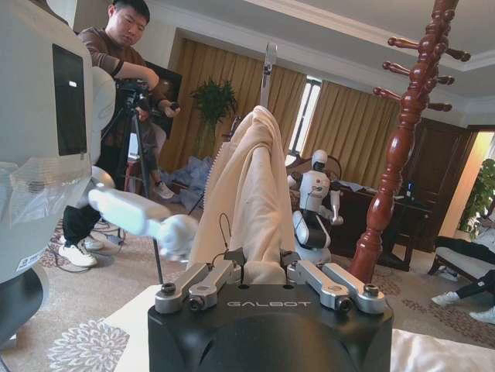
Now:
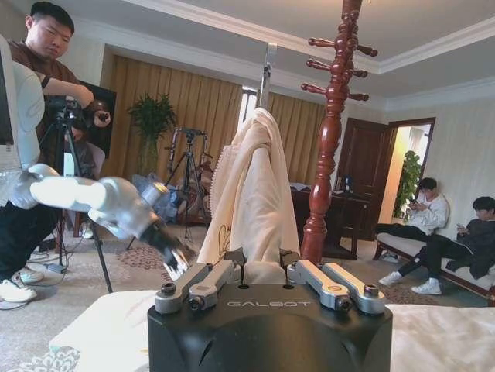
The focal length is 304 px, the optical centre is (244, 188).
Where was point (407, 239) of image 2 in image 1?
[472, 259]
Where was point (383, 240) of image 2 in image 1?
[442, 255]
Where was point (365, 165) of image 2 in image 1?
[432, 170]
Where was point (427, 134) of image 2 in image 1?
out of view
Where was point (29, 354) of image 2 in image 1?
[86, 316]
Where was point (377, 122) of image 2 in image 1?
[453, 125]
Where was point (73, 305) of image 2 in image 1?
[126, 277]
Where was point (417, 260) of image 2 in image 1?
[481, 283]
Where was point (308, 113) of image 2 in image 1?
[374, 109]
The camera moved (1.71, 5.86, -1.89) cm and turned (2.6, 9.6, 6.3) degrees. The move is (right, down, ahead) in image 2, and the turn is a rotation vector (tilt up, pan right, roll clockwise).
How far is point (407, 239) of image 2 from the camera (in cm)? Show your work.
Match in image 1: (472, 259)
Lens distortion: small
Corrected for the turn = (472, 259) rotated by (-2.6, -9.6, -6.3) degrees = (409, 245)
Parallax in y = 245 - 239 = 6 px, too small to triangulate
Depth ≈ 367.5 cm
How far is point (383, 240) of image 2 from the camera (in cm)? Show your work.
Match in image 1: (442, 255)
Lens distortion: small
Corrected for the turn = (442, 255) rotated by (-2.6, -9.6, -6.3) degrees = (384, 245)
Parallax in y = 245 - 240 = 5 px, too small to triangulate
Depth ≈ 394.2 cm
